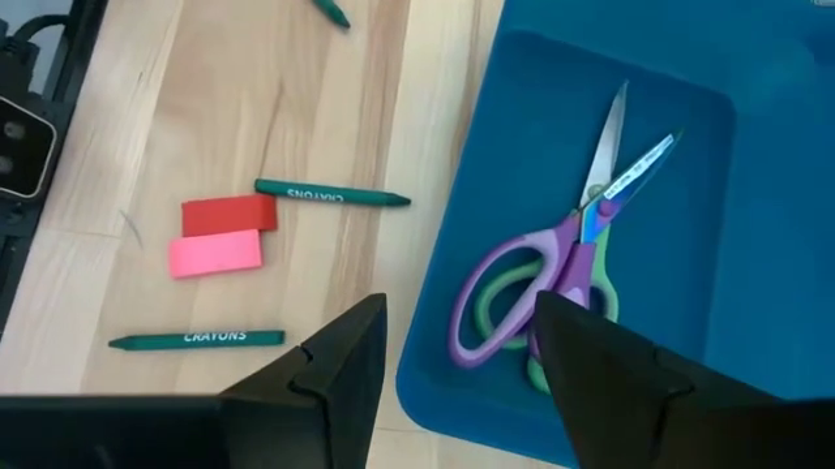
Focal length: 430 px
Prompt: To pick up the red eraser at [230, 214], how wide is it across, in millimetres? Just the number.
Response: 19

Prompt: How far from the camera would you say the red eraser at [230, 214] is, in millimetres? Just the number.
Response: 232

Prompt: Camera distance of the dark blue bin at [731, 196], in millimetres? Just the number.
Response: 262

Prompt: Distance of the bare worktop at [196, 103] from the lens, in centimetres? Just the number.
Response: 24.9

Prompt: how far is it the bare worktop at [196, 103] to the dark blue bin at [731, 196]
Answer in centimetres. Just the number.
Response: 33.1

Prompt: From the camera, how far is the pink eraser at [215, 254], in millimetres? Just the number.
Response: 227

